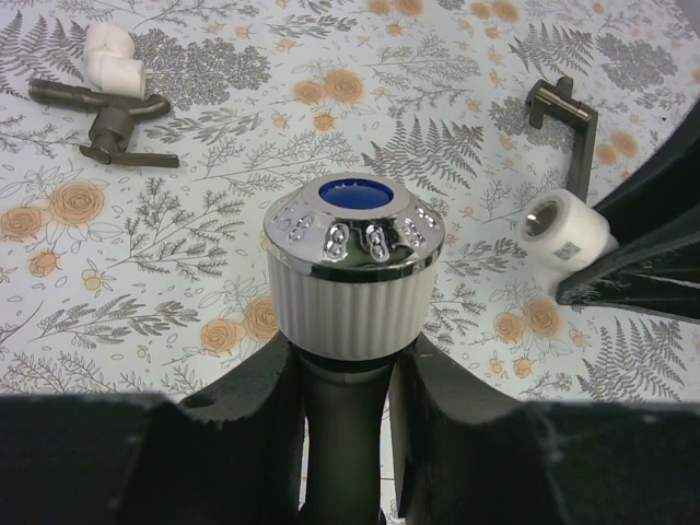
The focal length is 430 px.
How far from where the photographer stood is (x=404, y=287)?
0.280 ft

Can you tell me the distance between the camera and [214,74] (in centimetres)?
42.1

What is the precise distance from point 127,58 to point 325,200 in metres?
0.374

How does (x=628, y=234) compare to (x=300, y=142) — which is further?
(x=300, y=142)

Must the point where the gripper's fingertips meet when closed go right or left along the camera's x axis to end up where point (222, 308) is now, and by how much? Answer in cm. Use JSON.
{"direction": "left", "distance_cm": 10.5}

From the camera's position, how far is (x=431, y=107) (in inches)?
18.81

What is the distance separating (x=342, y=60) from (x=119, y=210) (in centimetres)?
28.1

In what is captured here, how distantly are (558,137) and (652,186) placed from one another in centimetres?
31.8

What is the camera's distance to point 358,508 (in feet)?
0.359

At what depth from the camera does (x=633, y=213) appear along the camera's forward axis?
0.240 metres

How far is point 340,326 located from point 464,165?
0.408 meters

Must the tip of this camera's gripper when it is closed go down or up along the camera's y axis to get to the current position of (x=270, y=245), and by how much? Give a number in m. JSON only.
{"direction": "up", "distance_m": 0.023}

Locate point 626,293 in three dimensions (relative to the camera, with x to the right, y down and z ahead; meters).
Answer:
(0.144, 0.016, 0.227)

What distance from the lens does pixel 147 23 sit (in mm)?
423

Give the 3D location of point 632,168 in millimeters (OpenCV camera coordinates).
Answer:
(343, -118, 527)

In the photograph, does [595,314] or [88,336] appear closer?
[88,336]

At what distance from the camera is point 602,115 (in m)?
0.549

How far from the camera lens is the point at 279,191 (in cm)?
39.3

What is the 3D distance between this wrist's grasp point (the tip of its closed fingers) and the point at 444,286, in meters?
0.266

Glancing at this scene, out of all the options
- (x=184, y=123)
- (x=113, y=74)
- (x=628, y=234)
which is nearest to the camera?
(x=628, y=234)

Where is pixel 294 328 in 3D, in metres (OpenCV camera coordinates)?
(-0.014, 0.014, 0.094)

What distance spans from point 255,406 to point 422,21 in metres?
0.565

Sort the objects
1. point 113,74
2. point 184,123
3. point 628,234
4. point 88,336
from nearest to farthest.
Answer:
point 628,234 → point 88,336 → point 113,74 → point 184,123

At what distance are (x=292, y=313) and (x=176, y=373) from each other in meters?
0.267

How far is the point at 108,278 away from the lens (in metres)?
0.330

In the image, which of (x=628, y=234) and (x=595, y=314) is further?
(x=595, y=314)

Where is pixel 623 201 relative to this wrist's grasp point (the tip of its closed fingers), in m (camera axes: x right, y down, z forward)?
(0.151, -0.054, 0.087)
